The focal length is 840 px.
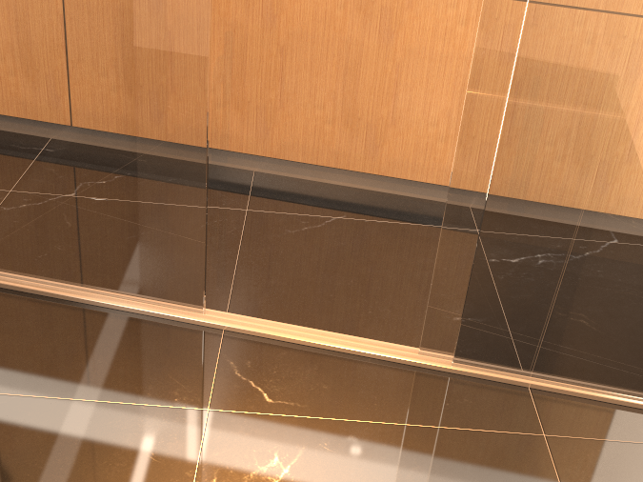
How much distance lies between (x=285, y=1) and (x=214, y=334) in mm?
1527

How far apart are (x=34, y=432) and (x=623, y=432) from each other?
5.65 feet

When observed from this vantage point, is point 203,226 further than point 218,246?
No

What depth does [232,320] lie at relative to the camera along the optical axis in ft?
9.33

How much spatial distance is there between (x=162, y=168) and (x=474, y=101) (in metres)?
0.97

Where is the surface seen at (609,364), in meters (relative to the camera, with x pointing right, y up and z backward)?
(0.89, -0.38, -2.61)

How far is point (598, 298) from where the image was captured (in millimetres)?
2518

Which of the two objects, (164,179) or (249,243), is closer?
(164,179)

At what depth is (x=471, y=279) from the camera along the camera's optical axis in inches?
101

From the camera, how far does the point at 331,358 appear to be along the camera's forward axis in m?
2.74

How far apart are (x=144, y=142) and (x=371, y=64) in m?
1.33

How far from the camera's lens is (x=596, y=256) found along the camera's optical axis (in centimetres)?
246

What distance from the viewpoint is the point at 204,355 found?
2687 millimetres

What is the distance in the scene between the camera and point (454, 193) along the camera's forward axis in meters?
2.49

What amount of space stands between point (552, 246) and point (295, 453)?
95cm

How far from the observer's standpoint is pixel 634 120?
2.27m

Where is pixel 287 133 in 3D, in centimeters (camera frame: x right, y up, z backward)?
(-15, 48, -383)

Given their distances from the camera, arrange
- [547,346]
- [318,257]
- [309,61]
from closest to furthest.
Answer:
[547,346] < [318,257] < [309,61]

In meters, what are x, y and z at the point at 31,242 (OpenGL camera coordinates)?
(-0.98, -0.01, -2.87)

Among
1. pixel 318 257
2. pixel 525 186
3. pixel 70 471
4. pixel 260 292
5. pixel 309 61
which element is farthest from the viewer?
pixel 309 61

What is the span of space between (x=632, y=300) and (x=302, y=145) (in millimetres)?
1779

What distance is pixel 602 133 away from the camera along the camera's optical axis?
2.30 metres
